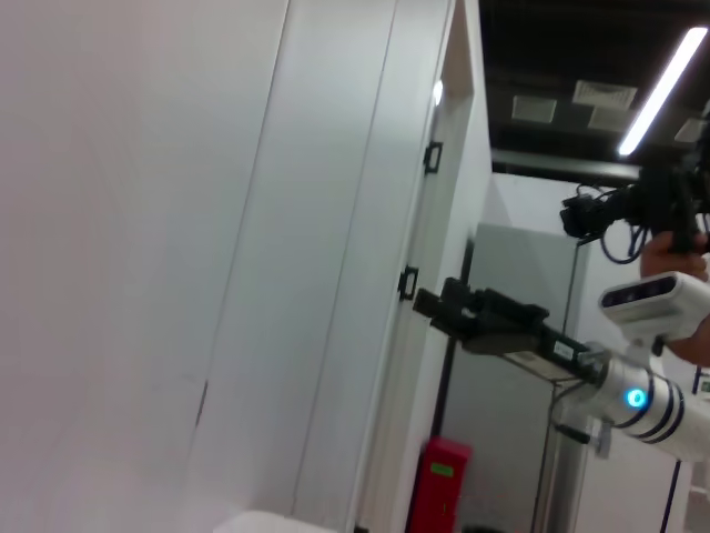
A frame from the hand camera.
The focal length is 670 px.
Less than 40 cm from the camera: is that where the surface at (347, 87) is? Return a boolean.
false
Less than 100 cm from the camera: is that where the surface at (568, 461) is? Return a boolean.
false
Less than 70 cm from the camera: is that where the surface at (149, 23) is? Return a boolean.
true
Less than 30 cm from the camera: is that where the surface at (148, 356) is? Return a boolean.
false
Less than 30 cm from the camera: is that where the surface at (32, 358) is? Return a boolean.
false
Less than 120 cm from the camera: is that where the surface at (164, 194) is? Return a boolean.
true
